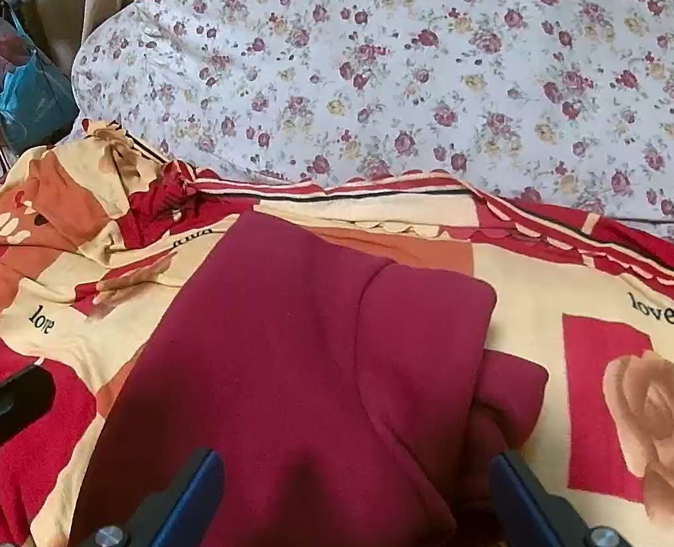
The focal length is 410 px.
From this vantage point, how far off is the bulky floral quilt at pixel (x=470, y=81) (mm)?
Close to 424 mm.
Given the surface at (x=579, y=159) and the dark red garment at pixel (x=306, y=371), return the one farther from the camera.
Farther: the surface at (x=579, y=159)
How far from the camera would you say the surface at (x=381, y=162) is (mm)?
Maybe 476 mm.
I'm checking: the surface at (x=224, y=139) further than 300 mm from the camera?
Yes.
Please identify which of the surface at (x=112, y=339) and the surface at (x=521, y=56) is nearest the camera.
Pretty sure it's the surface at (x=112, y=339).
